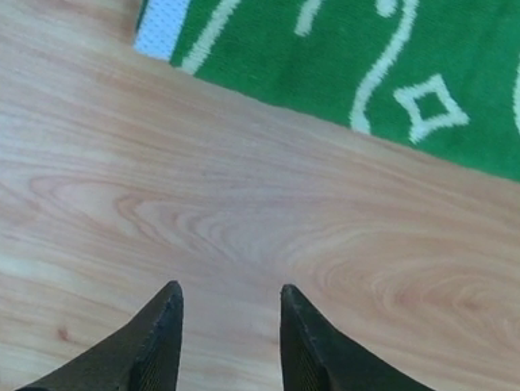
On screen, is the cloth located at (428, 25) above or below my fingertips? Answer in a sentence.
In the image, the cloth located at (428, 25) is above the fingertips.

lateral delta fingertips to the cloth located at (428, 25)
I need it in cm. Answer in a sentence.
Lining my fingers up with the cloth located at (428, 25) takes a sideways move of 9.9 cm right.

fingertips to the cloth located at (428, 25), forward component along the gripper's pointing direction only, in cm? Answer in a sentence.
The forward offset of the cloth located at (428, 25) from the gripper's fingertips along the gripper's pointing direction is 17.0 cm.

